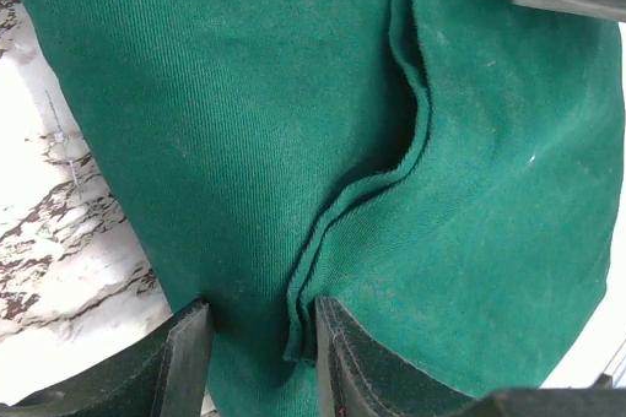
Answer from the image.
<question>Does the green fabric located at (x=346, y=125) appear on the left or right relative to the tool tip?
(A) right
(B) left</question>
<answer>(A) right</answer>
